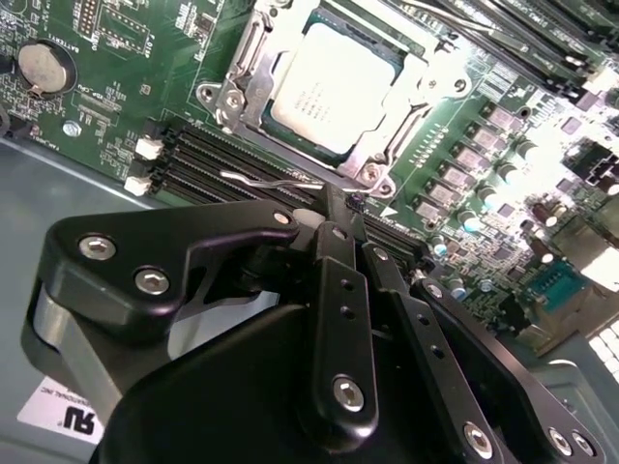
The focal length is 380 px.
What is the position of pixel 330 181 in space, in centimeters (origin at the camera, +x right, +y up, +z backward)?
(1.1, 2.4, -18.7)

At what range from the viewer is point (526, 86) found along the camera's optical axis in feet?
0.525

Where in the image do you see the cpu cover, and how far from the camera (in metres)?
[416,92], 0.161 metres

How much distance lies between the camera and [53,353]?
74 mm

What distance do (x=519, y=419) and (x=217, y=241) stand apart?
7.8 cm

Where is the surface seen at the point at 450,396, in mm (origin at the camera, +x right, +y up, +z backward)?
(27, -32, -72)

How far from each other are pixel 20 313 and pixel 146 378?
9.4 cm

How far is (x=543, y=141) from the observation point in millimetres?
172

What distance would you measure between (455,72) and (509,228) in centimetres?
8.6

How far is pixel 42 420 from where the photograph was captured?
10.5 cm

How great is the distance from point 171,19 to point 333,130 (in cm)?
8.0

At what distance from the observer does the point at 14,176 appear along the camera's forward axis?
0.548 feet

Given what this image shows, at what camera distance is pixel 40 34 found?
0.161 meters

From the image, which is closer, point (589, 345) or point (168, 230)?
point (168, 230)

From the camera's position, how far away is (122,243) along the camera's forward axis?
0.244 feet

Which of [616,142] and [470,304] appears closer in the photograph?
[616,142]

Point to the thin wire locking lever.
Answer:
(260, 184)

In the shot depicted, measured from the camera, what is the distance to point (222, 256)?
3.69 inches

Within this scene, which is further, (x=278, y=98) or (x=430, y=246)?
(x=430, y=246)
